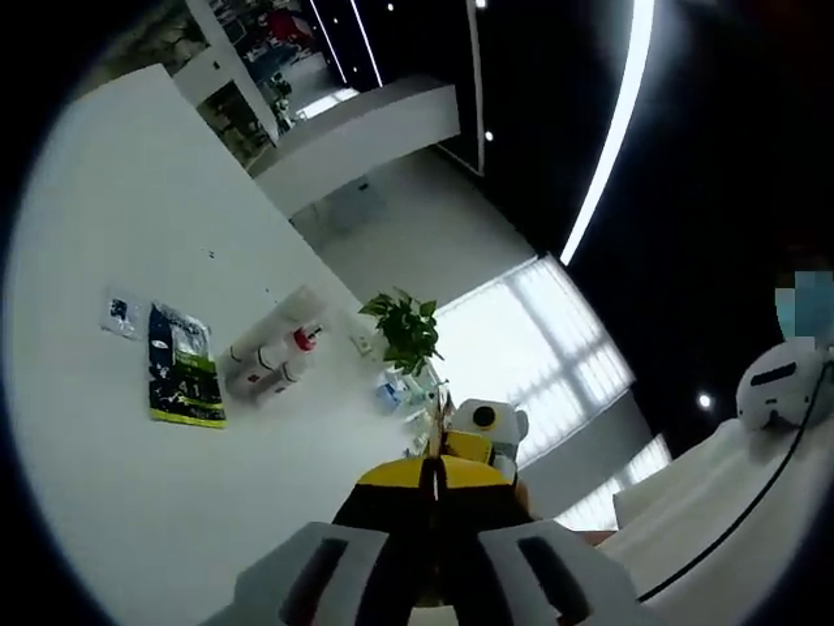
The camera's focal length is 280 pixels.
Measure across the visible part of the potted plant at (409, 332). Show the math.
Real size ≈ 32.8 cm
Opposite edges: (393, 297), (425, 364)
Apparent size = √((425 − 393)² + (364 − 297)²) = 74 px
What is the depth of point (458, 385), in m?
2.514
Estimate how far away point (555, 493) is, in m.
2.116
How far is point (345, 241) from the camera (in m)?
2.983
